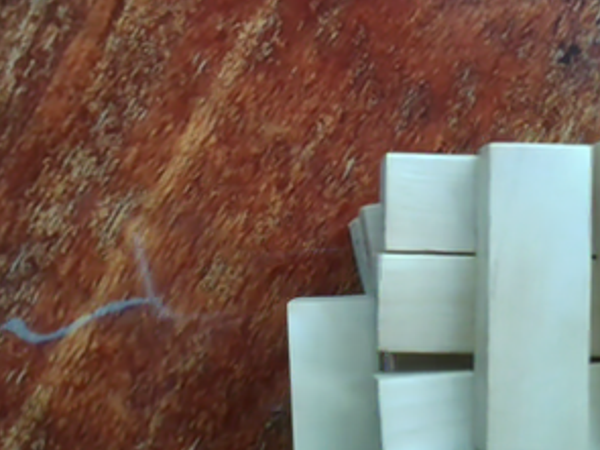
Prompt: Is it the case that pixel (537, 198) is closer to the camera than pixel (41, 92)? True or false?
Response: True.

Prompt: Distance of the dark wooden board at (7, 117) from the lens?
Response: 31.6 centimeters.

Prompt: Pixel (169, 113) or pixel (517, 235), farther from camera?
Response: Pixel (169, 113).

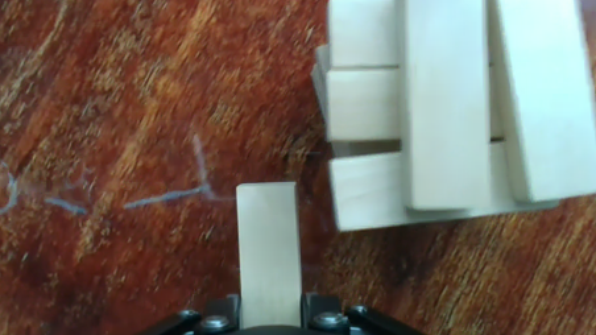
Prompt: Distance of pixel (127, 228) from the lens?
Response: 28.9 centimeters.

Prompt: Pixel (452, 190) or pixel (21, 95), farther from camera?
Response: Pixel (21, 95).

